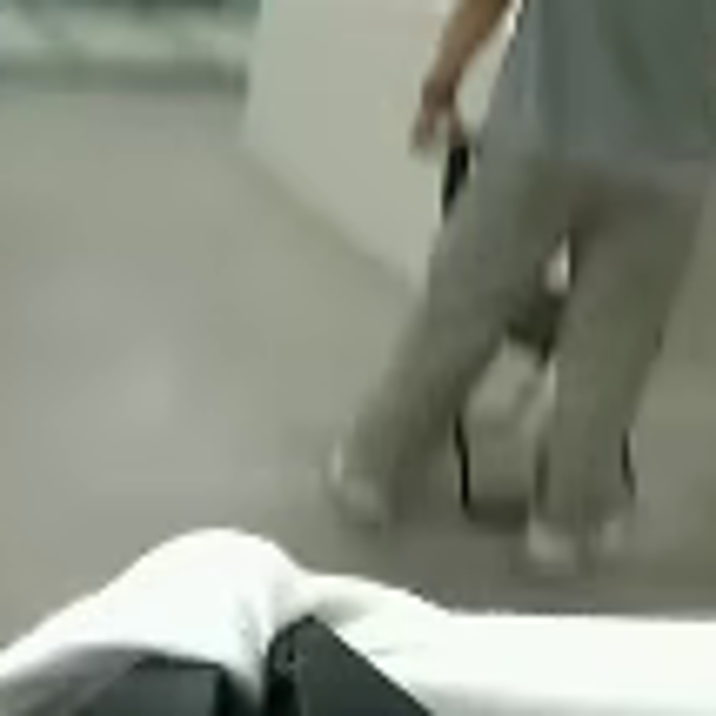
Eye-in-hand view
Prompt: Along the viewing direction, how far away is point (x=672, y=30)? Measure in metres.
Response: 1.88

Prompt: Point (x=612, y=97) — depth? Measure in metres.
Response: 1.91

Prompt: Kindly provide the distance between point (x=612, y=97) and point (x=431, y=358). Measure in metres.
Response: 0.43

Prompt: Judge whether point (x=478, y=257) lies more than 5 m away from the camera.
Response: No

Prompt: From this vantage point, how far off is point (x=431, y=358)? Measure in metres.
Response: 2.14

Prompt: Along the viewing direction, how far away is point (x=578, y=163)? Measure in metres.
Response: 1.94

